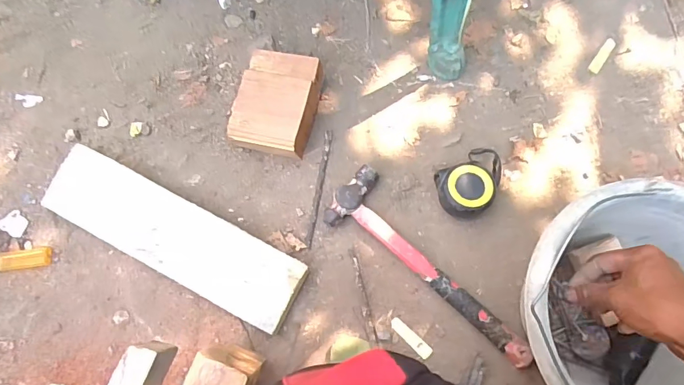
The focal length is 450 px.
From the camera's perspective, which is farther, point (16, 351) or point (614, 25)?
point (614, 25)

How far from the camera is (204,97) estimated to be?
649 mm

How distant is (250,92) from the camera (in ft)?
1.950

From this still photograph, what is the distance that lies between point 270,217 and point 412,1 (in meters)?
0.388

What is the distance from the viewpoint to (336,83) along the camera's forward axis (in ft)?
2.148

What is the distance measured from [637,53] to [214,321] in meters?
0.707

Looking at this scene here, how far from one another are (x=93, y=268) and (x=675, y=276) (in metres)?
0.649

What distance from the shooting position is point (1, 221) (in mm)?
600

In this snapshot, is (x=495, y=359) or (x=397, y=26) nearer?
(x=495, y=359)

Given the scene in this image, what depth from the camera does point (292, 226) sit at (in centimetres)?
60.3

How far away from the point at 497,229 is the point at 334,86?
0.307 meters

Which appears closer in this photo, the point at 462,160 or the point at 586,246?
the point at 586,246

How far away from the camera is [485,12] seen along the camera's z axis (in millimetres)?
674

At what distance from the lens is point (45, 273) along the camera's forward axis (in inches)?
23.02

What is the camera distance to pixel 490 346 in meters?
0.556

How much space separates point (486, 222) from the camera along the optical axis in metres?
0.606

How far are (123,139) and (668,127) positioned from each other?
77.4 centimetres

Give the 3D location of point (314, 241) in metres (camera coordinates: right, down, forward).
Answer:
(-0.037, 0.065, 0.598)

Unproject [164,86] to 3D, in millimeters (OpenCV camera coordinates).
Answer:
(-257, -153, 648)

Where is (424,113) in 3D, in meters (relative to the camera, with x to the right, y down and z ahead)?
(0.117, -0.113, 0.639)

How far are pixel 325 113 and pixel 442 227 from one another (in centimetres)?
23.0
